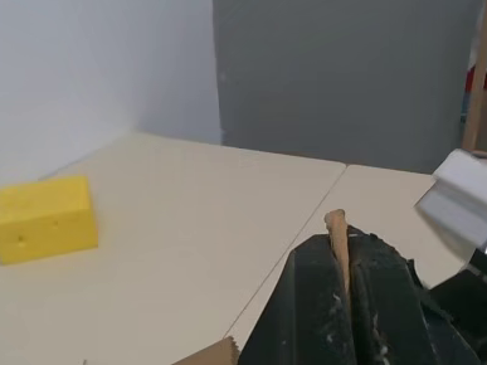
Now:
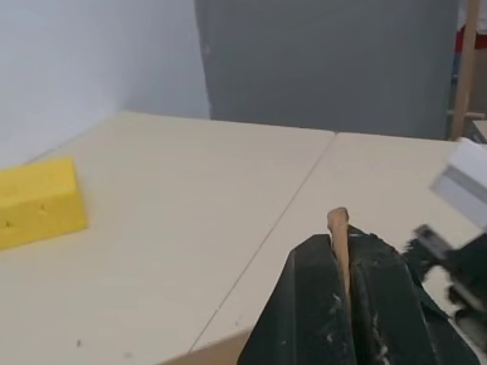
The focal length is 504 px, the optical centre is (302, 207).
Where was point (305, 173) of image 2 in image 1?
[315, 202]
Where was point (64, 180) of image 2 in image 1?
[78, 198]
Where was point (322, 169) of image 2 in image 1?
[333, 199]
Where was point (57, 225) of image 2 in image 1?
[68, 242]
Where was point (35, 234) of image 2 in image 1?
[46, 250]
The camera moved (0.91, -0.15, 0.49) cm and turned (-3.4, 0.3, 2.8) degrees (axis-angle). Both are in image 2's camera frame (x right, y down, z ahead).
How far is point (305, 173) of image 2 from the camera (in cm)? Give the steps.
Match in image 1: (315, 202)
Lens distortion: small
With the camera's turn undone = (315, 202) rotated by (3.4, -0.3, -2.8) degrees = (311, 171)
Parallax in x = 311 − 305 = 6 px, too small to triangulate
Depth by eye ≈ 66.3 cm
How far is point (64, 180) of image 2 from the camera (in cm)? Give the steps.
Match in image 1: (78, 198)
Lens distortion: small
With the camera's turn undone = (78, 198) rotated by (3.4, -0.3, -2.8) degrees = (73, 179)
Parallax in x = 73 − 64 = 9 px, too small to triangulate
Depth by eye ≈ 57.0 cm
